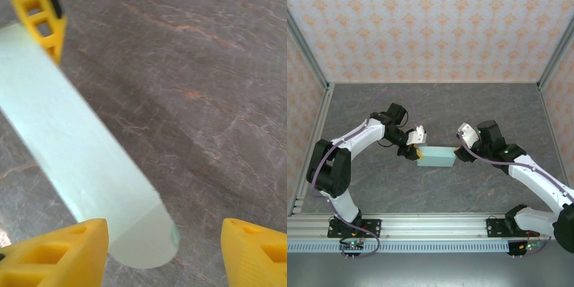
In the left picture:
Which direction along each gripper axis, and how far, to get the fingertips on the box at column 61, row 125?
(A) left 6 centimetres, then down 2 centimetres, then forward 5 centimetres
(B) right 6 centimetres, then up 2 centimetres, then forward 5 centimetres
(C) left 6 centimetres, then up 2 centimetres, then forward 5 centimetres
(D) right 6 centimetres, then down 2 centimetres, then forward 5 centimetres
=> C
